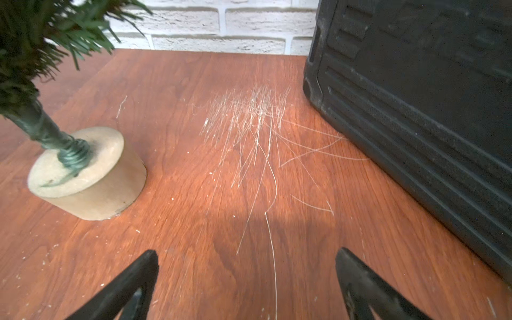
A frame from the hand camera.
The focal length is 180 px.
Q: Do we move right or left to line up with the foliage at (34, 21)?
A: left
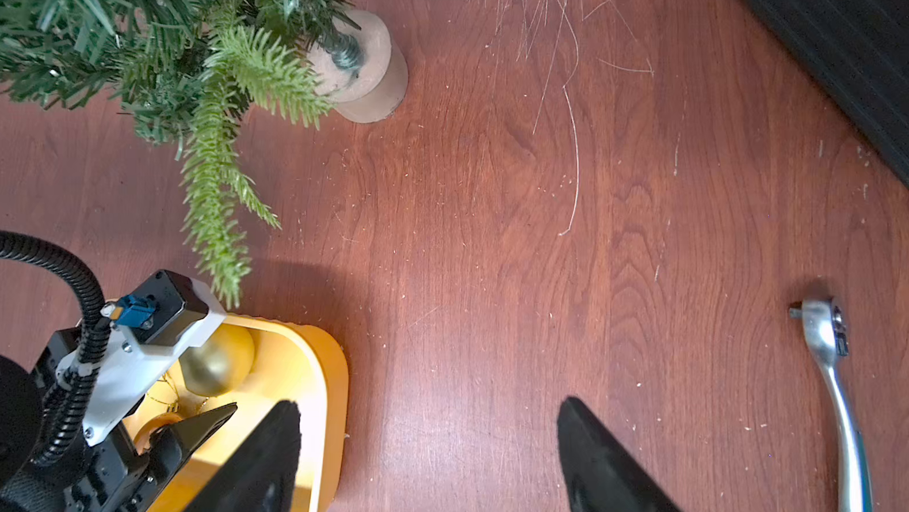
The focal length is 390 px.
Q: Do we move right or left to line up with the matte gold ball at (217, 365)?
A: left
